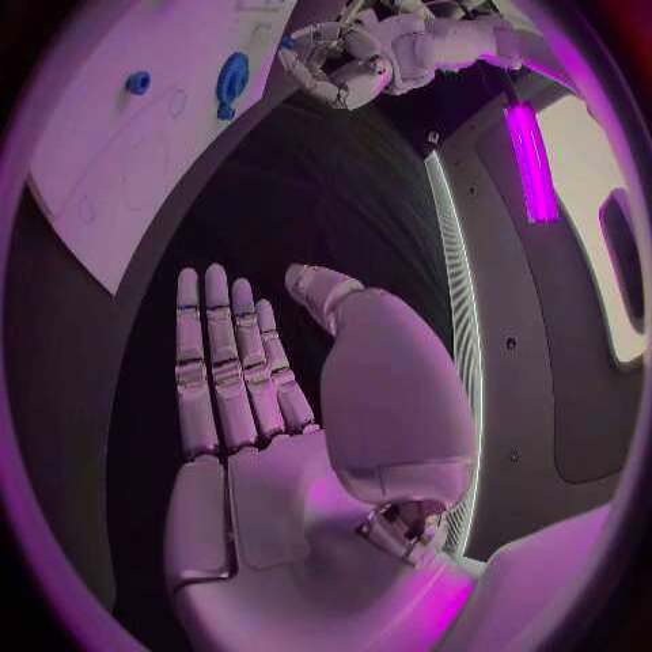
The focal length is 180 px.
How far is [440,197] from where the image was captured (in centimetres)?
185.9

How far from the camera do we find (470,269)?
56.81 inches

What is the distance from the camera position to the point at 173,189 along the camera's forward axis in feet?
0.515

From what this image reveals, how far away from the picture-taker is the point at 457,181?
5.280ft

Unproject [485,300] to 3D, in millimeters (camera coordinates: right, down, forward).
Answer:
(1487, -172, 1267)

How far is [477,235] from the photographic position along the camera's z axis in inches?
54.08

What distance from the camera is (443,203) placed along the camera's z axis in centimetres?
181.4

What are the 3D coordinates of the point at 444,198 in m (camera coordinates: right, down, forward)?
(1.551, -1.270, 1.799)

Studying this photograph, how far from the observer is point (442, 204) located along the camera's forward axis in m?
1.829

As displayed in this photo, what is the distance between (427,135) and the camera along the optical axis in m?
1.798

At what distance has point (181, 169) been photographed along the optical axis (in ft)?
0.503
